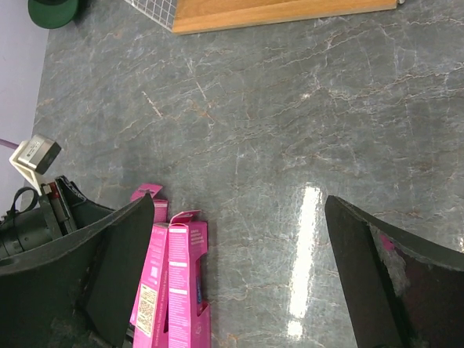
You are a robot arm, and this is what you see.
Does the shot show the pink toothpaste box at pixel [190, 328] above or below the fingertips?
Below
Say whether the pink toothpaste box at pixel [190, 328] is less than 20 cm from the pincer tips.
No
